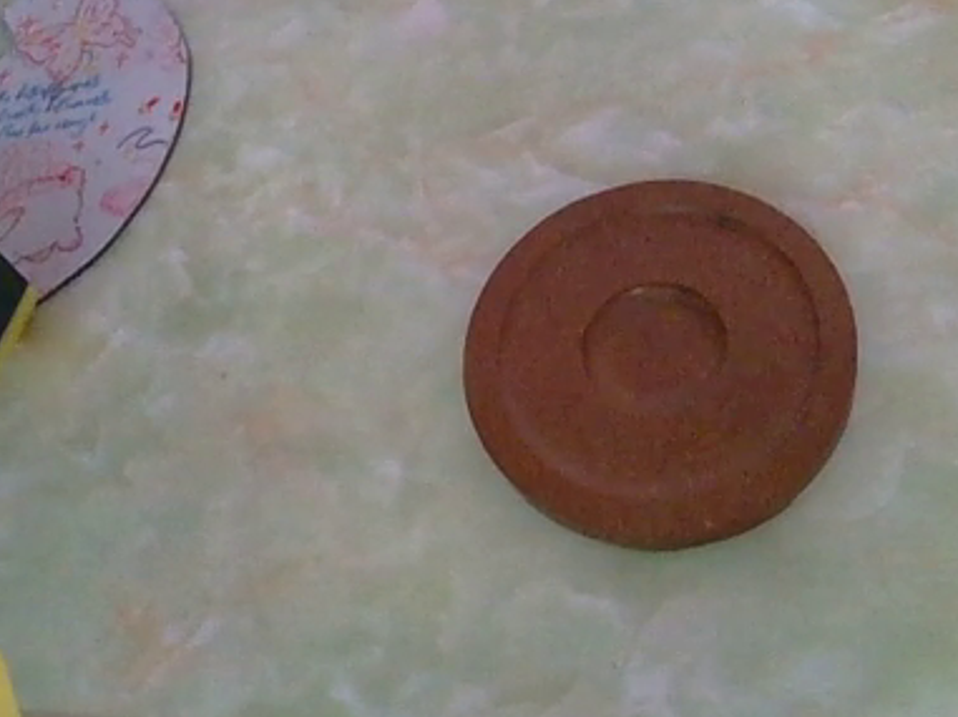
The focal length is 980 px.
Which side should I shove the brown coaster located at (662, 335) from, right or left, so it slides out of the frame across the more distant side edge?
right
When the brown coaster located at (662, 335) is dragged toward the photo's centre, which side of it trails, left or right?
right
